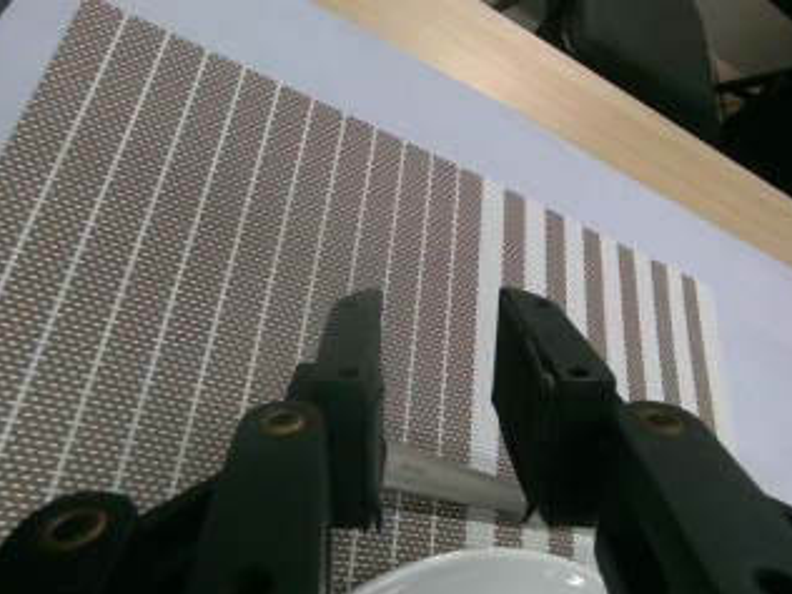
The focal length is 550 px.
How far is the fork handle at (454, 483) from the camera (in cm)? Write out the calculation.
True size ≈ 1.2 cm
Endpoints: (451, 503), (459, 464)
Apparent size = √((459 − 451)² + (503 − 464)²) = 40 px
Distance from the camera = focal length × true size ÷ apparent size = 550 × 1.2 ÷ 40 = 16.5 cm
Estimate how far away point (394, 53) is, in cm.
22.9
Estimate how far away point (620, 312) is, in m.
0.242
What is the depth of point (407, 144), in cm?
21.4
